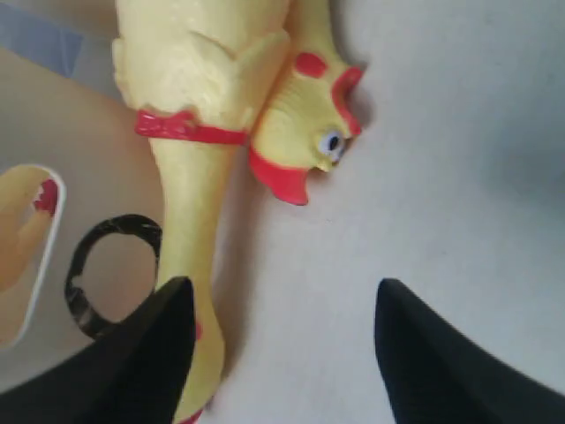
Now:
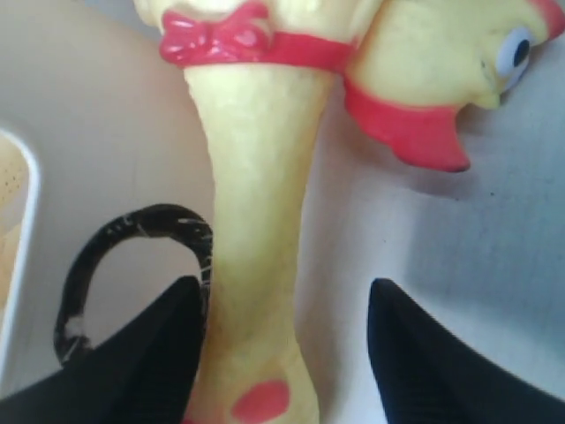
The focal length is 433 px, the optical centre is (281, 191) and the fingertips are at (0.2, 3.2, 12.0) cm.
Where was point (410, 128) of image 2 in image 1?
[280, 178]
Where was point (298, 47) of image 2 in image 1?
[210, 133]
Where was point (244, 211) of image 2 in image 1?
[181, 220]
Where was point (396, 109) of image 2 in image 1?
[273, 166]
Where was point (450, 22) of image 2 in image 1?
[297, 123]
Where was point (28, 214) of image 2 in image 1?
[58, 211]
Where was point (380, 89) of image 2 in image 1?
[265, 154]
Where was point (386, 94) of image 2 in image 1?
[268, 157]
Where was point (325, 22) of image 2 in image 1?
[224, 122]
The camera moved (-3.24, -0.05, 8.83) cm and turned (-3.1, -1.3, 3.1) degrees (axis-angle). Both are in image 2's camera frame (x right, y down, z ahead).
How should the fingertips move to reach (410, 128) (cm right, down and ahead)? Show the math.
Same point in image 1: (280, 178)
Lens distortion: small
Without the rotation = (280, 178) rotated by (3.1, 1.3, -3.1) degrees = (288, 154)
Parallax in x = 288 − 410 = -122 px
Pixels from centre = 288 − 281 = 7 px
Depth = (focal length × move right − pixels from centre × move ahead) ÷ parallax = (433 × (-3.24) − 7 × 8.83) ÷ (-122) = (-1402.92 − 61.81) ÷ (-122) = -1464.73 ÷ (-122) = 12.0 cm
Right of the camera = (x − centre x) × depth ÷ focal length = (410 − 281) × 12.0 ÷ 433 = 3.6 cm
Down from the camera = (y − centre y) × depth ÷ focal length = (128 − 191) × 12.0 ÷ 433 = -1.7 cm
From the fingertips = (right, down, depth) − fingertips = (3.6, -1.7, 12.0) − (0.2, 3.2, 12.0) = (3.4, -4.9, 0.0) cm
Between the fingers? no
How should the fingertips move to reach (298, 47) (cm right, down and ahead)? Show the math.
Same point in image 1: (210, 133)
Lens distortion: small
Without the rotation = (210, 133) rotated by (3.1, 1.3, -3.1) degrees = (216, 113)
Parallax in x = 216 − 298 = -82 px
Pixels from centre = 216 − 281 = -65 px
Depth = (focal length × move right − pixels from centre × move ahead) ÷ parallax = (433 × (-3.24) − (-65) × 8.83) ÷ (-82) = (-1402.92 − (-573.95)) ÷ (-82) = -828.97 ÷ (-82) = 10.1 cm
Right of the camera = (x − centre x) × depth ÷ focal length = (298 − 281) × 10.1 ÷ 433 = 0.4 cm
Down from the camera = (y − centre y) × depth ÷ focal length = (47 − 191) × 10.1 ÷ 433 = -3.4 cm
From the fingertips = (right, down, depth) − fingertips = (0.4, -3.4, 10.1) − (0.2, 3.2, 12.0) = (0.2, -6.6, -1.9) cm
Between the fingers? no
